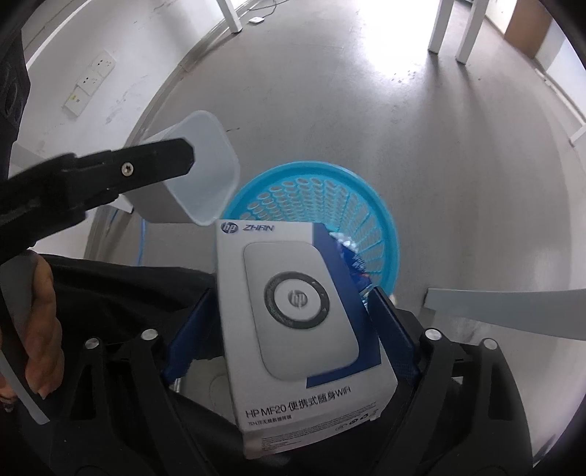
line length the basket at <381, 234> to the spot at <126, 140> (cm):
94.1
